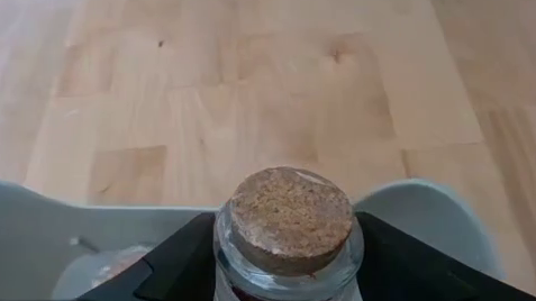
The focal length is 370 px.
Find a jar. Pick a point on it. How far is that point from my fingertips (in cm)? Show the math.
Where the fingertips would meet: at (282, 234), depth ~ 11.0 cm
Jar: at (287, 230), depth ~ 8.3 cm
Ahead = object depth - fingertip depth = 8.3 - 11.0 = -2.7 cm
Right of the fingertips ~ -0.1 cm
Down from the fingertips ~ -0.5 cm
Total distance = sqrt(ahead**2 + right**2 + down**2) = sqrt((-2.7)**2 + (-0.1)**2 + (-0.5)**2) = 2.7 cm
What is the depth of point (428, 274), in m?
0.068
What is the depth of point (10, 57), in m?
0.292
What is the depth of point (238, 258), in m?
0.085
